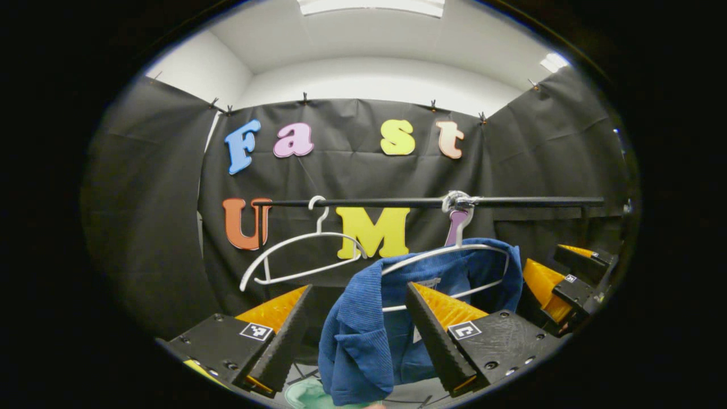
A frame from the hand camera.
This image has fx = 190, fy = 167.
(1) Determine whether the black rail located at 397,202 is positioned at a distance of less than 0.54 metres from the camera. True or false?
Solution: True
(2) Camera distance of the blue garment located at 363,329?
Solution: 15.2 centimetres
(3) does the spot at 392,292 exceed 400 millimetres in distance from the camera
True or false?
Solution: False
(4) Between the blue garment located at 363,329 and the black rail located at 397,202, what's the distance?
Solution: 20.5 centimetres
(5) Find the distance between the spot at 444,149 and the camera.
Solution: 81.6 centimetres
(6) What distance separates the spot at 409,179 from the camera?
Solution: 80.0 centimetres
